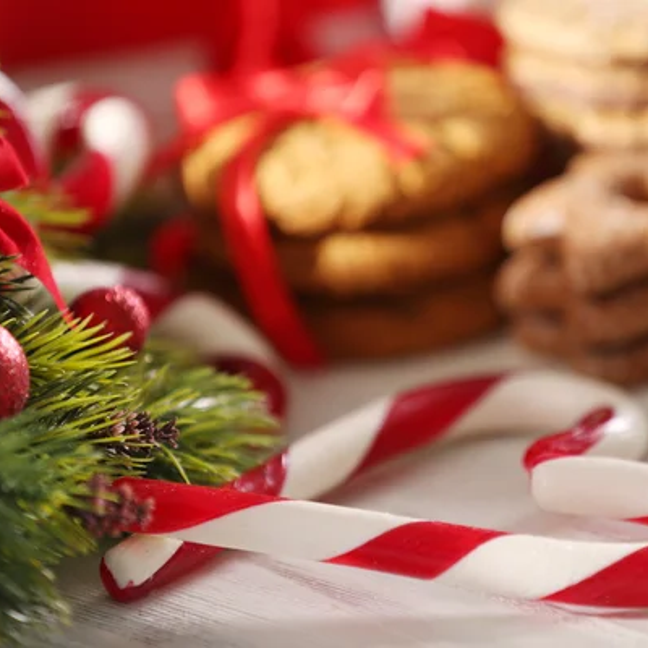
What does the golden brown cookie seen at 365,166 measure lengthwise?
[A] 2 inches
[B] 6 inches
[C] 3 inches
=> [C] 3 inches
